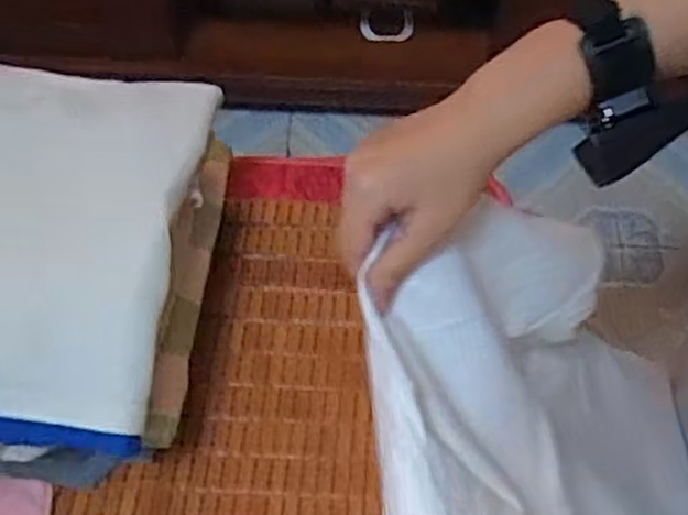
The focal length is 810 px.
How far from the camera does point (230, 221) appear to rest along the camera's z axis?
2.854 feet

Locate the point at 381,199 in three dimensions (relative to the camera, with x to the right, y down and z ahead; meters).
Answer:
(0.021, -0.031, 0.418)

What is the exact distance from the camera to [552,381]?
2.056 feet

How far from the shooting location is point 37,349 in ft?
2.166

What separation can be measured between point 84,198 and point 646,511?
513 mm

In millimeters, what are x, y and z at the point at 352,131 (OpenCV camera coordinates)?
(22, -254, 1606)

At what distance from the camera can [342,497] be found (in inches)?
28.60

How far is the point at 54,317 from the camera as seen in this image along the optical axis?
2.194 ft

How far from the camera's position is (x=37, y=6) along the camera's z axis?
53.80 inches

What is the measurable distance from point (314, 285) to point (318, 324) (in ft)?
0.141

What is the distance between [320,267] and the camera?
831 millimetres

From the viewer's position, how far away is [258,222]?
2.831ft

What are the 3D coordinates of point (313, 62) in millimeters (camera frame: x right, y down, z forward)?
(-50, -345, 1414)

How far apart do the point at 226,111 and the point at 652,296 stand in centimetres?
85.5

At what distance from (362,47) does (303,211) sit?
0.649m

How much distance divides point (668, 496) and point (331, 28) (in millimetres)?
1026

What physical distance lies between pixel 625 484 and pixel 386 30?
3.309ft

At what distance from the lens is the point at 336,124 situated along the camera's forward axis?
159.5 centimetres
